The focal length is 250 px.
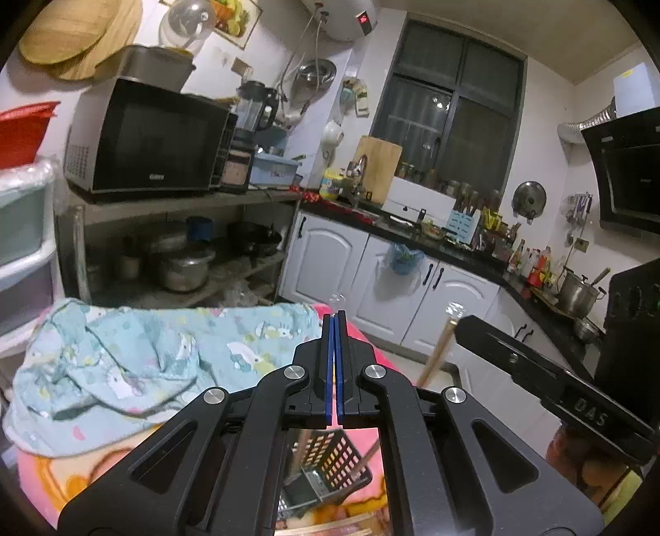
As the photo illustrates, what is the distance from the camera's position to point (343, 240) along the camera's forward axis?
4.627ft

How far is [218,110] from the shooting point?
0.582 metres

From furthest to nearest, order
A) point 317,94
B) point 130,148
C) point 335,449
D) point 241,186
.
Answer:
point 317,94 → point 241,186 → point 130,148 → point 335,449

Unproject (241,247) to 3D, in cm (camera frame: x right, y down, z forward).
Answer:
(-45.6, -8.1, 126.6)

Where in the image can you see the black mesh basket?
(331,465)

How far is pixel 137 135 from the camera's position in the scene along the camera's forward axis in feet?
1.305

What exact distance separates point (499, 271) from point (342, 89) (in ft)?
5.282

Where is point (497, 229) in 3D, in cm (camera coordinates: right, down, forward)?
(120.4, -23.7, 153.3)

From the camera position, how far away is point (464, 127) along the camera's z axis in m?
1.616

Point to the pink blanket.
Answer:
(48, 491)

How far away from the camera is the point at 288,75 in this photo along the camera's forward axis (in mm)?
1293

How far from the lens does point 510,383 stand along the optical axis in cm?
81.1

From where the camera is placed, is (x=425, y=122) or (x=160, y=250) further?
(x=425, y=122)

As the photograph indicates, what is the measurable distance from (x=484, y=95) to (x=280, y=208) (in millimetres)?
1906

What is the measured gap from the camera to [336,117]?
5.388 feet

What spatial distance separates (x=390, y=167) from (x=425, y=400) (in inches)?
73.59

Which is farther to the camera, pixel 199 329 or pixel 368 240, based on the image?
pixel 368 240

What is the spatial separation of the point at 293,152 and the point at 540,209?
6.186 ft

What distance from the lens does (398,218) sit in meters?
1.806
